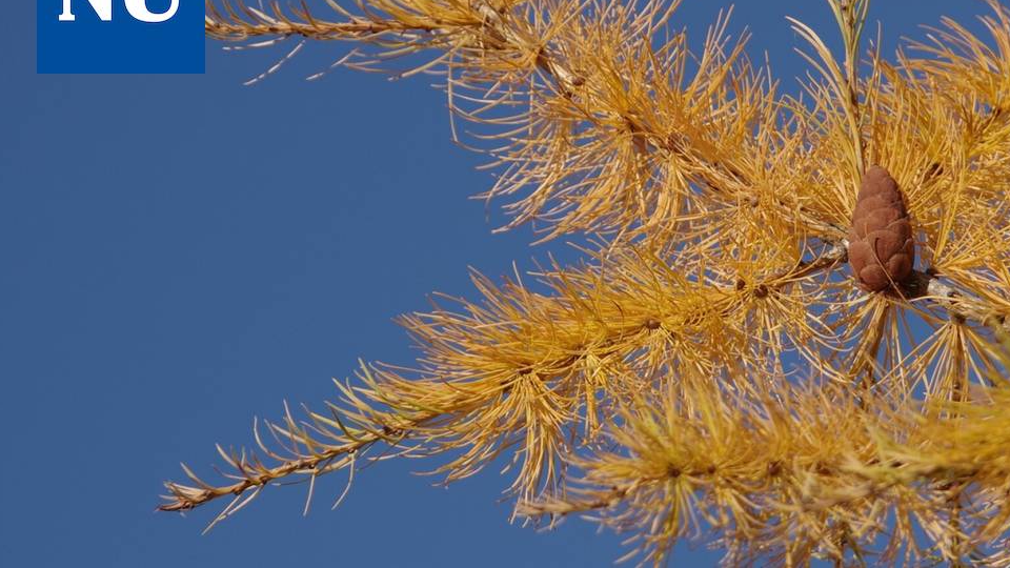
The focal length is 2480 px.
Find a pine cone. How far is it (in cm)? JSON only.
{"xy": [881, 234], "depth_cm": 67.2}
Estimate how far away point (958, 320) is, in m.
0.687
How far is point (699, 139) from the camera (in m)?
0.714
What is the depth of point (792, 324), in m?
0.703
